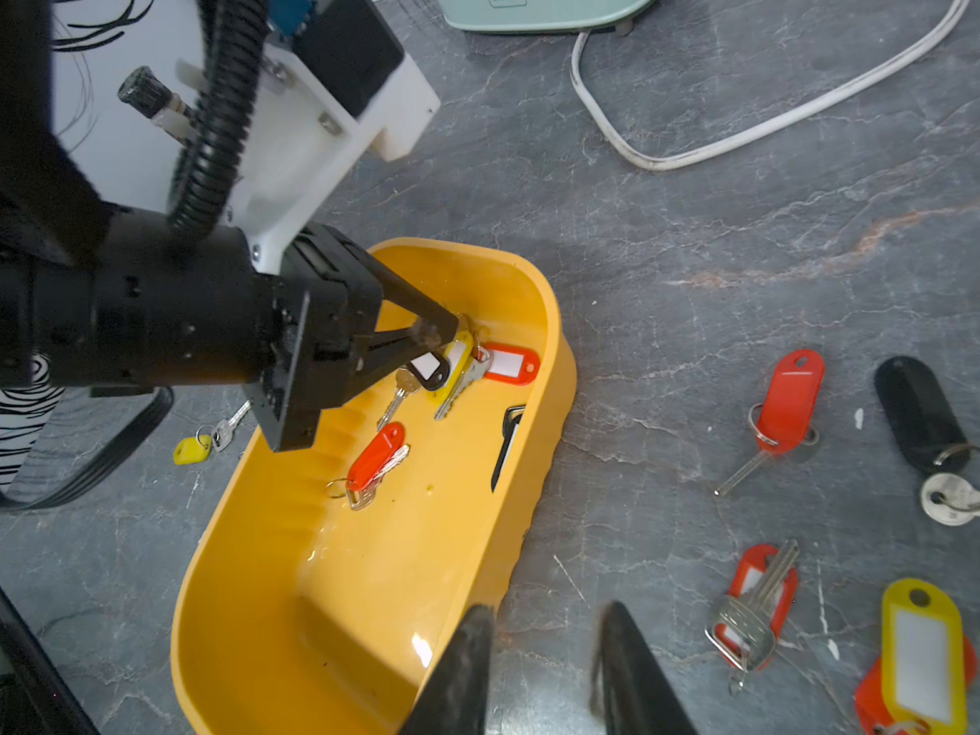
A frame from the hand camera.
In the gripper's forward direction, the gap from the tips to the black-tagged key at 922,420 measures three inches.
The horizontal and vertical correction to target the yellow tag at 922,621 is five inches to the right and two inches down.
From the end effector fingertips to the yellow storage box at 326,598 it is nine inches.
Laterally, the black-tagged key at 922,420 lies away from the gripper tips by six inches to the right.
